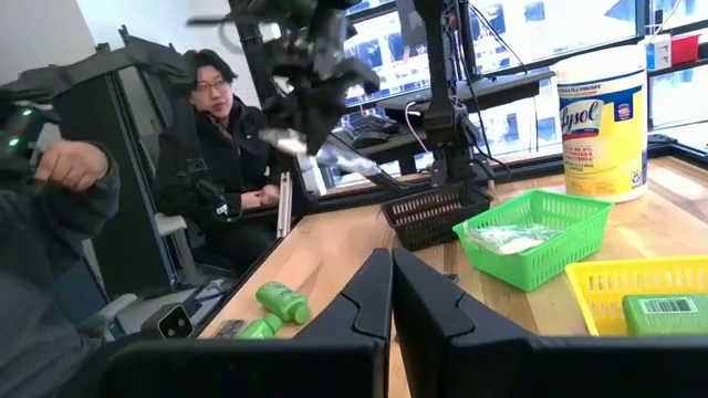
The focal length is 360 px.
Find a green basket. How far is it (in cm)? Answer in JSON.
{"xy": [547, 213], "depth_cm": 48.5}
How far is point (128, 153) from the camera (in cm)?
237.9
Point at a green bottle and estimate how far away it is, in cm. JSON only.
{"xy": [283, 302], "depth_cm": 44.4}
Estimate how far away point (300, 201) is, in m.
0.82
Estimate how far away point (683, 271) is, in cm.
29.2
